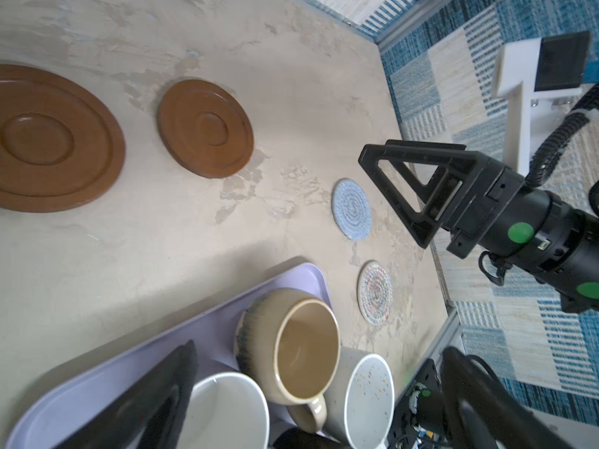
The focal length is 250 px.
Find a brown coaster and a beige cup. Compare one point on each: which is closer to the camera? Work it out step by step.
Brown coaster: pixel (48, 153), depth ≈ 20.3 cm
Beige cup: pixel (290, 350), depth ≈ 29.4 cm
Comparison: 20.3 < 29.4
Closer to the camera: brown coaster
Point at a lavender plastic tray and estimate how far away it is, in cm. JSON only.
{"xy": [70, 404], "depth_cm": 18.9}
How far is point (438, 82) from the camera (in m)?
0.641
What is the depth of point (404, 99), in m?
0.709
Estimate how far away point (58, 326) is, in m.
0.194
